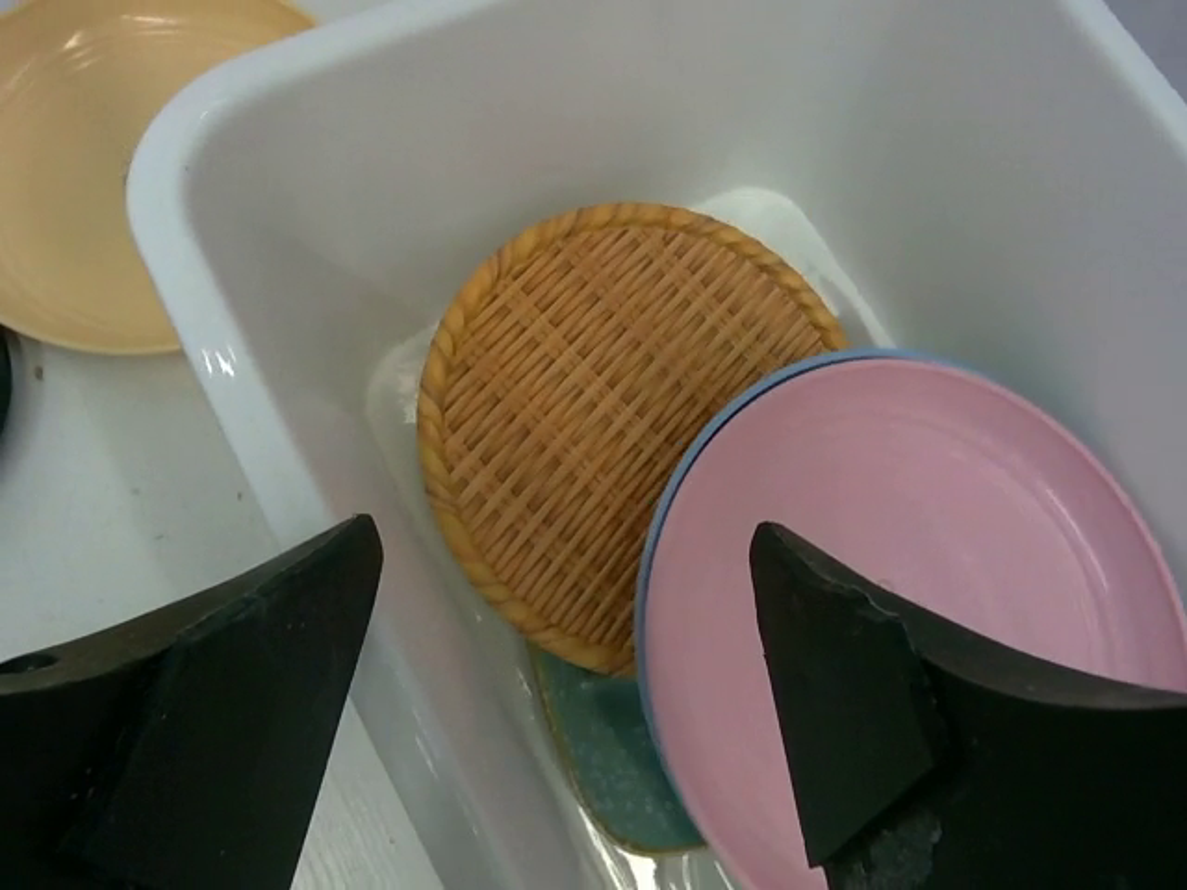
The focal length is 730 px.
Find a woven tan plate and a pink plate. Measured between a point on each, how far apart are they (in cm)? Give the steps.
Woven tan plate: pixel (612, 329), depth ≈ 26.6 cm
Pink plate: pixel (933, 481), depth ≈ 26.7 cm
Difference in the image plane ≈ 13.1 cm
Depth difference = 26.7 - 26.6 = 0.1 cm
Total distance = √(difference in the image plane² + depth difference²) = √(13.1² + 0.1²) = 13.1 cm
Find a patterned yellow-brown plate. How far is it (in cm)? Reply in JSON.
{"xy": [93, 69], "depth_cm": 34.5}
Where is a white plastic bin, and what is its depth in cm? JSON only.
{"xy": [967, 165], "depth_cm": 27.0}
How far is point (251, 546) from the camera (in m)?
0.31
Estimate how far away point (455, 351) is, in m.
0.25
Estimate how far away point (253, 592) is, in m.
0.10
